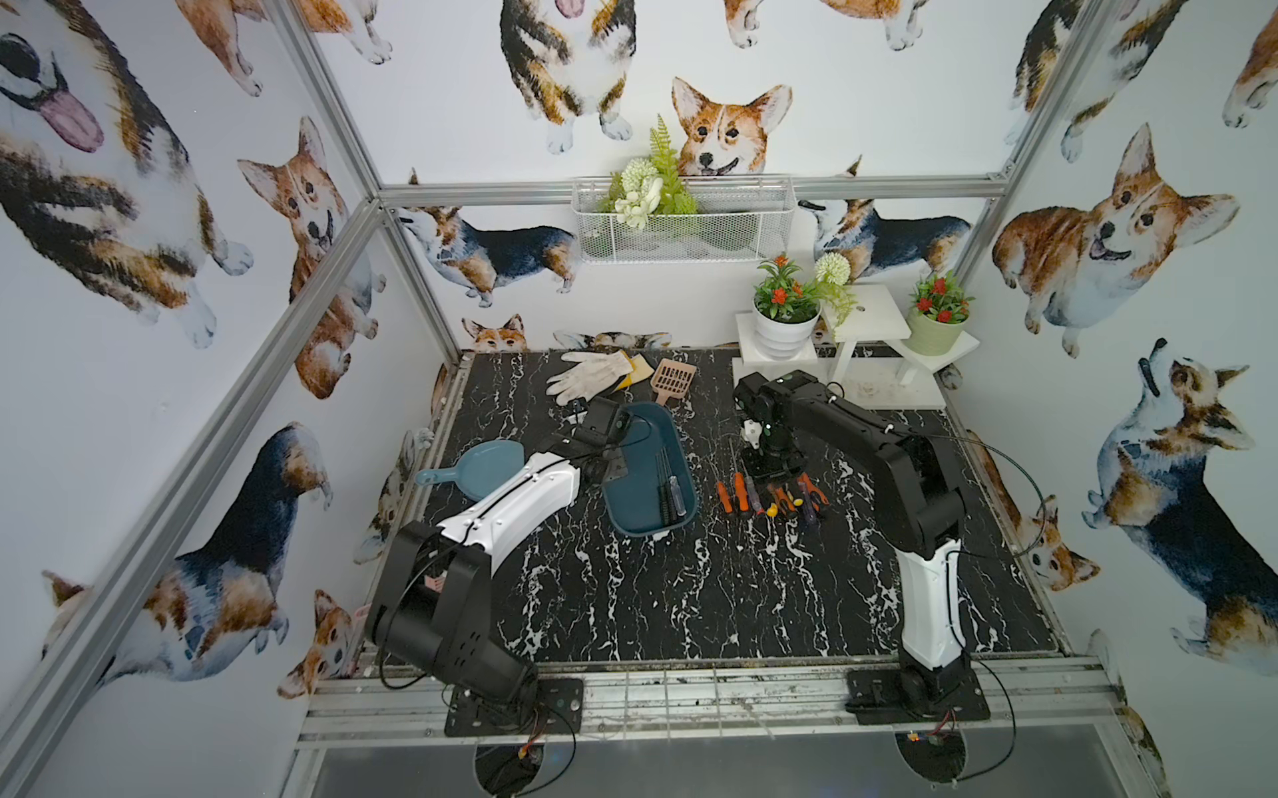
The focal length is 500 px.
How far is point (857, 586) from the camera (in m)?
0.87
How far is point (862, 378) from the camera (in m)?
1.17
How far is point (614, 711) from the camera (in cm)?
75.3
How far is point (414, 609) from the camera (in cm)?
46.0
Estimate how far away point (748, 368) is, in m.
1.20
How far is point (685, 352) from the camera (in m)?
1.25
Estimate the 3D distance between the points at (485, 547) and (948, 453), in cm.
50.9
